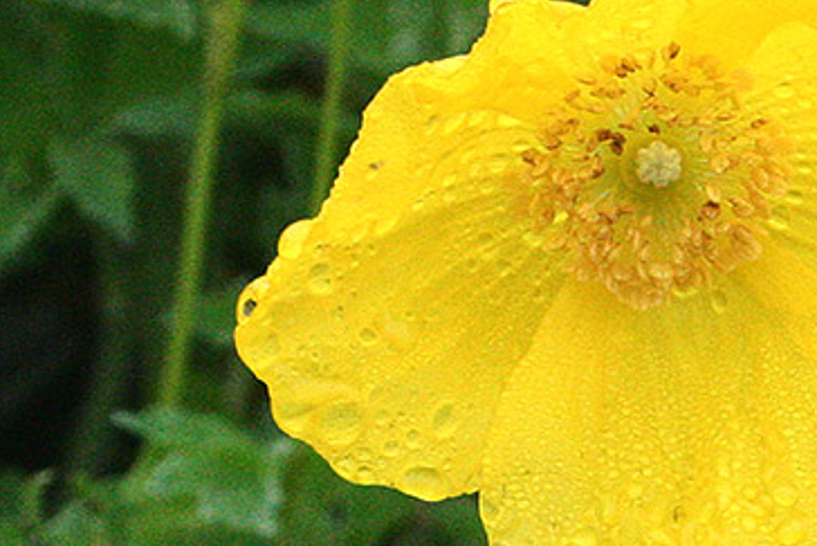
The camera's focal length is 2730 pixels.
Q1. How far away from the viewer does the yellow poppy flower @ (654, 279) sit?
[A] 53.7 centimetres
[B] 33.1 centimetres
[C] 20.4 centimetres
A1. C

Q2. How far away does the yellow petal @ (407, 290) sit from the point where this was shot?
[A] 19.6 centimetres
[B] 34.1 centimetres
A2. A

